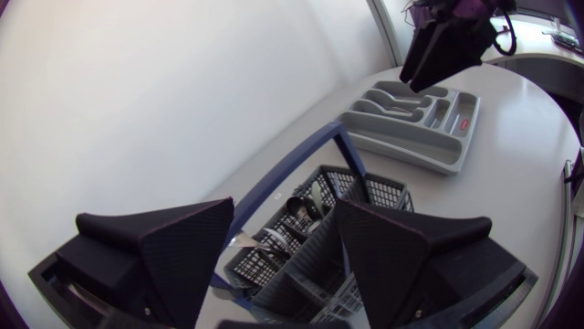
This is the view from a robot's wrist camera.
### depth from camera for pixel column 174, row 58
No need to be exact.
The depth of pixel column 174, row 58 is 552 millimetres.

### Tell me how far into the scene the blue handle at column 283, row 168 sits, measured from the camera. No need to be exact.
The blue handle at column 283, row 168 has a depth from the camera of 187 millimetres.

### Which one is farther, camera-wise: pixel column 432, row 49 or the cutlery at column 298, row 206?
Of pixel column 432, row 49 and the cutlery at column 298, row 206, the one farther from the camera is the cutlery at column 298, row 206.

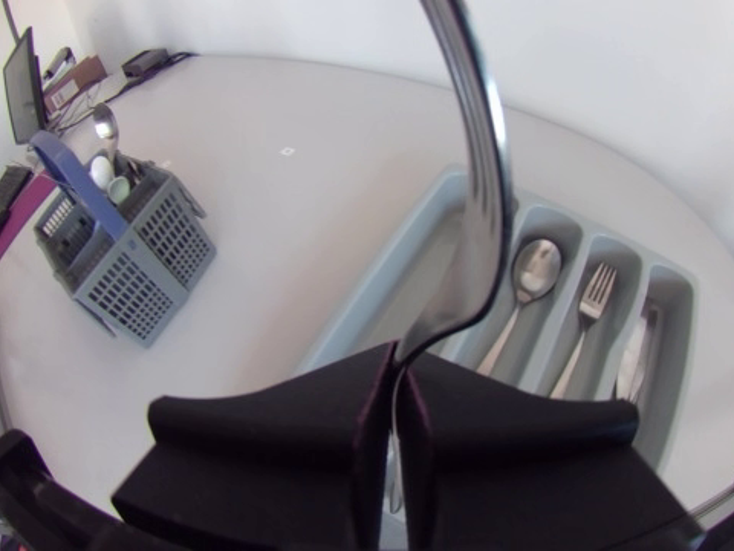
### depth from camera for pixel column 321, row 45
No need to be exact.
The depth of pixel column 321, row 45 is 611 millimetres.

### Tell me how far into the scene the spoon at column 537, row 268 sits, measured from the camera. No need to be exact.
The spoon at column 537, row 268 has a depth from the camera of 292 millimetres.

### Which one is farther, camera-wise: pixel column 528, row 239 or pixel column 594, row 372?
Of pixel column 528, row 239 and pixel column 594, row 372, the one farther from the camera is pixel column 528, row 239.

